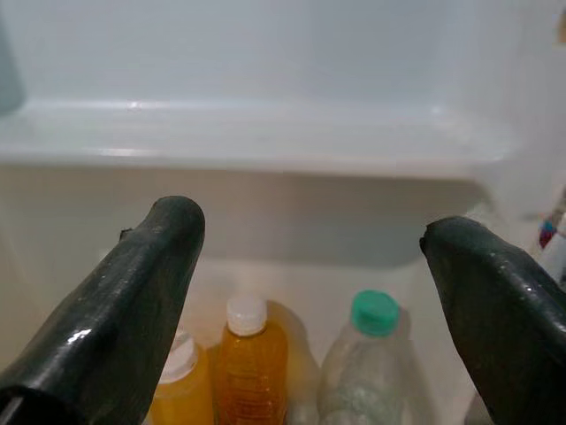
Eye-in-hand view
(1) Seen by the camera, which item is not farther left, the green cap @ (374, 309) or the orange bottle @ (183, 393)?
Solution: The green cap
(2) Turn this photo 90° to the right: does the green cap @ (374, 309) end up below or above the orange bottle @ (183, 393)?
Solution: Below
